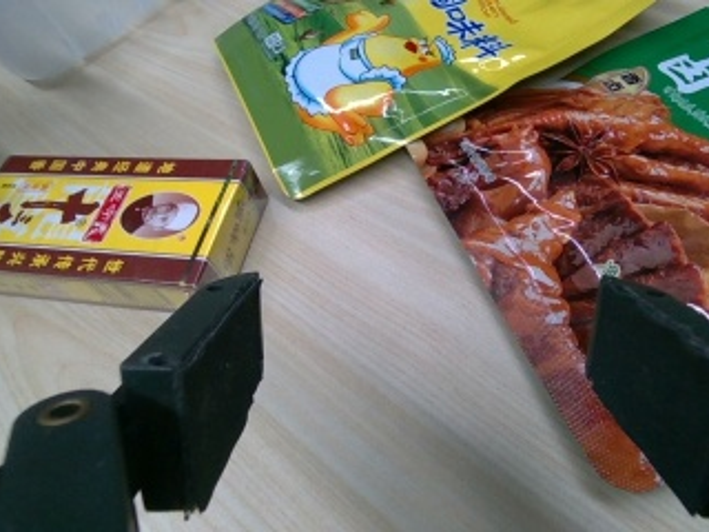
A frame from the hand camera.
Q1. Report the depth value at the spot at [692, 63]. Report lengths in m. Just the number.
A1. 0.19

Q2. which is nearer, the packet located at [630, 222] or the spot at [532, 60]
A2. packet located at [630, 222]

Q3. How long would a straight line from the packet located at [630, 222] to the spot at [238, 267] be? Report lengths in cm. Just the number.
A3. 14

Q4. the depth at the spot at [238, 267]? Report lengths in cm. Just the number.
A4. 19

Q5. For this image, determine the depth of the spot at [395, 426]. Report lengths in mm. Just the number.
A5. 149

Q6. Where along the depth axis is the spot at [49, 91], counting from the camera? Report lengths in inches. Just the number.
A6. 12

